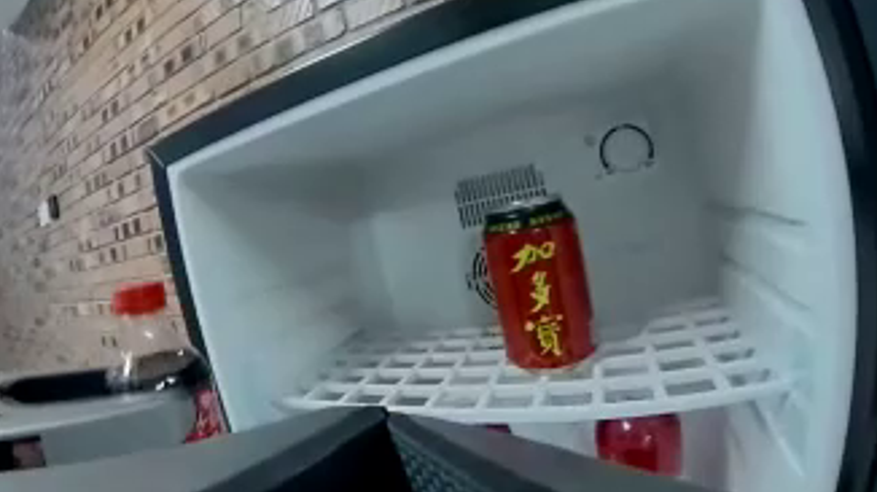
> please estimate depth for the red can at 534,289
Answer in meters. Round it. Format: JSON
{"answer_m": 0.25}
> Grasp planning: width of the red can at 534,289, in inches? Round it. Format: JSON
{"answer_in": 2}
